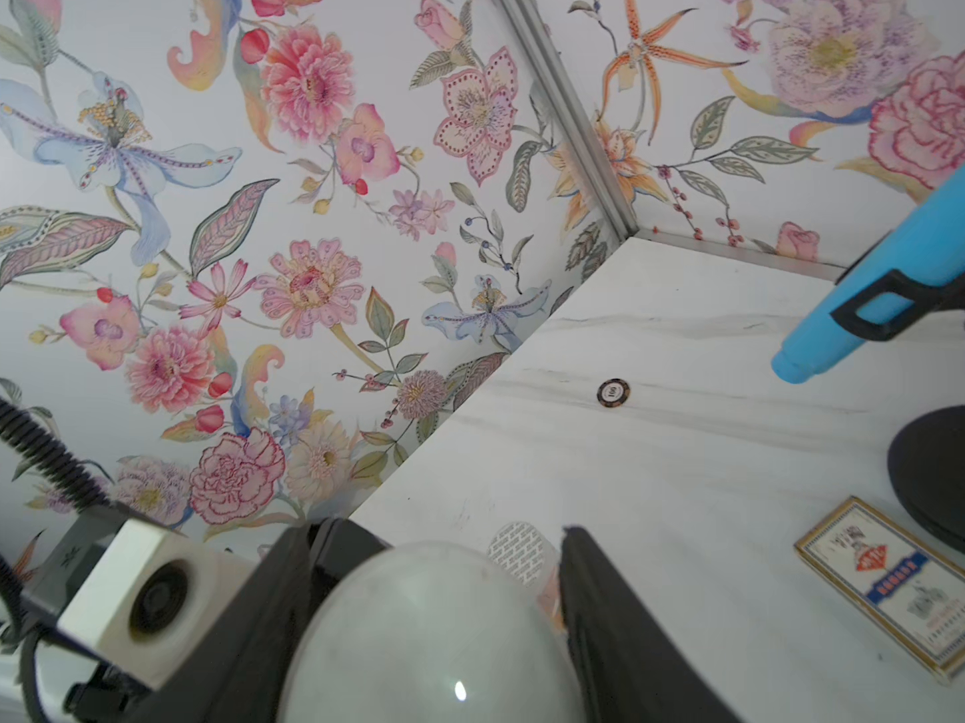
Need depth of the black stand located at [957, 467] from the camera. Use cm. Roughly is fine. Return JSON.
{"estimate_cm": 32}

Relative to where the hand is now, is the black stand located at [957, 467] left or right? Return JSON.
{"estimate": "right"}

